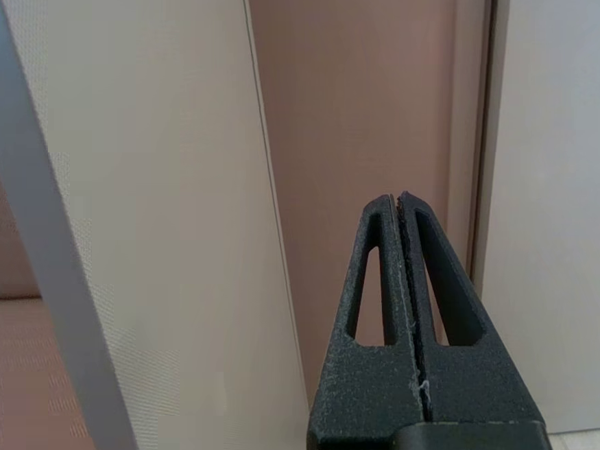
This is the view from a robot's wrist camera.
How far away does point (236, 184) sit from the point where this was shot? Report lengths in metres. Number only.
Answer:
0.367
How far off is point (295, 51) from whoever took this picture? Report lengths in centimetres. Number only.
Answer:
54.3
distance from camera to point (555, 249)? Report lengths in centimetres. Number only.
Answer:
60.0
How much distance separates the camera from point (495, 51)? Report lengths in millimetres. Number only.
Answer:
500
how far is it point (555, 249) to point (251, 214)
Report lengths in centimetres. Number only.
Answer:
45.5
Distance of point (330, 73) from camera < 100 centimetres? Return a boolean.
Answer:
true
